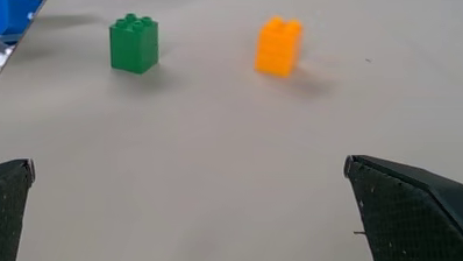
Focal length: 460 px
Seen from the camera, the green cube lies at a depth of 38.1 centimeters.
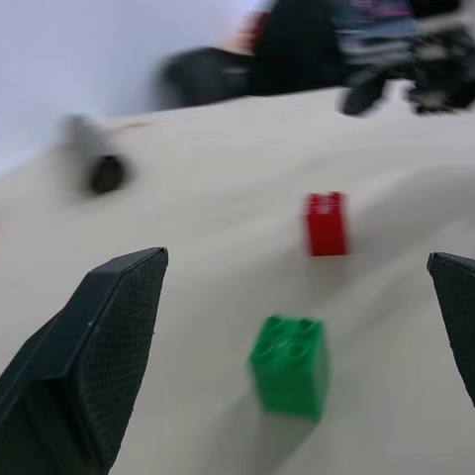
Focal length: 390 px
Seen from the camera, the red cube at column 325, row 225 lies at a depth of 30.6 centimeters.
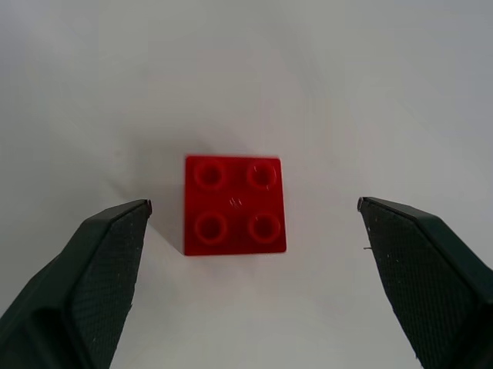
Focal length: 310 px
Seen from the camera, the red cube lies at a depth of 9.9 centimeters.
